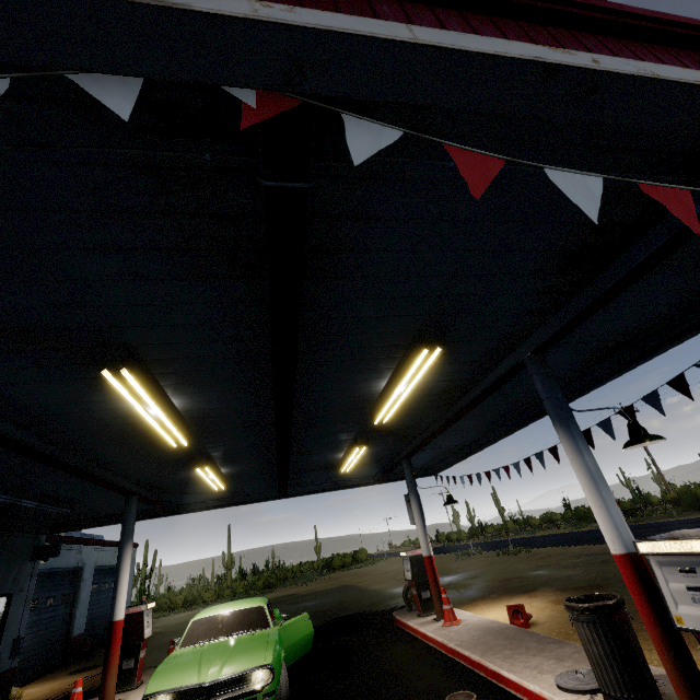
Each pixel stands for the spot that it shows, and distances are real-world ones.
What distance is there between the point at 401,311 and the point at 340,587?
988 inches

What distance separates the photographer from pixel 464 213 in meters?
2.82

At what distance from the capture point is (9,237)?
2.35 metres

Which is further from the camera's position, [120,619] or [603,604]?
[120,619]

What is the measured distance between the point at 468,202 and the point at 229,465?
800 cm

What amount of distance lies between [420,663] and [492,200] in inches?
319

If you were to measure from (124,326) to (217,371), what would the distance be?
1.26m

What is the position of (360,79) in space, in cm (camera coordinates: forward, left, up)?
(162, -5, 125)

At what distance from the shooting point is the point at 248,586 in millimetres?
39312

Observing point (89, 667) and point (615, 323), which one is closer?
point (615, 323)

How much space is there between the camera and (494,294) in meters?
3.92

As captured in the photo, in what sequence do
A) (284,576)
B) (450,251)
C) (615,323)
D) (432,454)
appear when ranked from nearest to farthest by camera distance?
(450,251), (615,323), (432,454), (284,576)

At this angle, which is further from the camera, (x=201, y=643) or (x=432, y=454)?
(x=432, y=454)

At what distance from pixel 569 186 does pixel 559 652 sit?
6.94m

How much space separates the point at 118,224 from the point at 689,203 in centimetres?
336

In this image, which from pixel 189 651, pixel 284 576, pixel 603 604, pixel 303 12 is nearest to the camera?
pixel 303 12

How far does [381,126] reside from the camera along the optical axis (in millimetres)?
1670

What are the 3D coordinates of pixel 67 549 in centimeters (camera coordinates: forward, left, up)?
(1373, 1109, -783)

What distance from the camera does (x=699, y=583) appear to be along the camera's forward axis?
2.96m

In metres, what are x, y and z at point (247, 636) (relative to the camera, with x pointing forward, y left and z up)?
(6.59, 1.93, -5.39)

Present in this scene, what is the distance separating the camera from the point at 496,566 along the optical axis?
1703cm

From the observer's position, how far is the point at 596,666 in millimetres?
3914

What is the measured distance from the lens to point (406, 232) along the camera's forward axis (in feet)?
9.48
